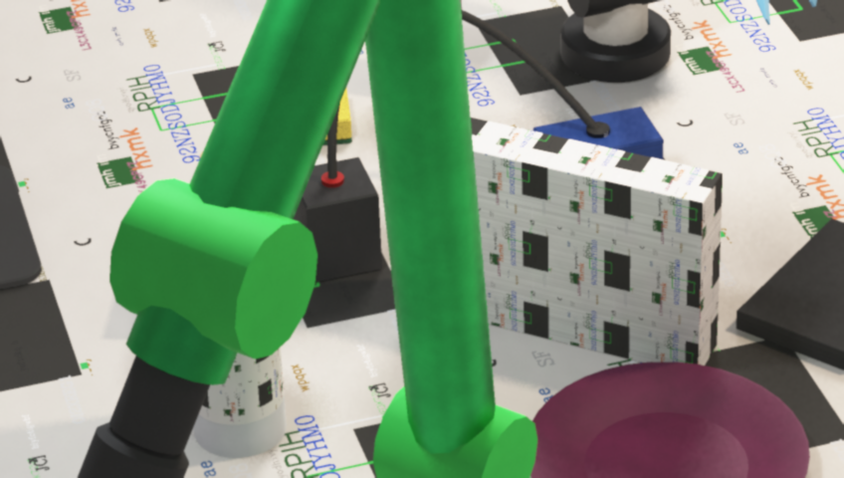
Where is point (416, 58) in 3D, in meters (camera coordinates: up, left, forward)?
(0.133, 0.004, 2.164)

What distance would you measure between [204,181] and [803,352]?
1.027 meters

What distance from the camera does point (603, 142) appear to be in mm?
2994

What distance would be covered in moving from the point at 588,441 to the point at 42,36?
3.165 feet

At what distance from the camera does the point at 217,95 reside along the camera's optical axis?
128.39 inches

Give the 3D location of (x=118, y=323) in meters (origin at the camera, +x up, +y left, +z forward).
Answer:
(-0.084, 0.302, 2.923)

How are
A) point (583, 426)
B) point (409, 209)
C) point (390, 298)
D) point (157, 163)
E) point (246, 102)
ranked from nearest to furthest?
point (246, 102) < point (409, 209) < point (583, 426) < point (390, 298) < point (157, 163)

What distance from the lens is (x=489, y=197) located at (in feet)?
9.223

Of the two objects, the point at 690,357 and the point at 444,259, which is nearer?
the point at 444,259

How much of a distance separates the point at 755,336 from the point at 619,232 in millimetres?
202

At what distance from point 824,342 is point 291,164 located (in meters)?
0.985

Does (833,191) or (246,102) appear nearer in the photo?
(246,102)

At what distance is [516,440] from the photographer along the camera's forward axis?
8.015 ft

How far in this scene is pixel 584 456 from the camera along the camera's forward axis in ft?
8.941

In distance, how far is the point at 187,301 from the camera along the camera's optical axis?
193.5 cm

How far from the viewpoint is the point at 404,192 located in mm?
2251

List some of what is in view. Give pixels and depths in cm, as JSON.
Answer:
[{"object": "box", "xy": [598, 245], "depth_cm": 278.6}]

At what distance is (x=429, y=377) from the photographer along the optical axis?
2372mm
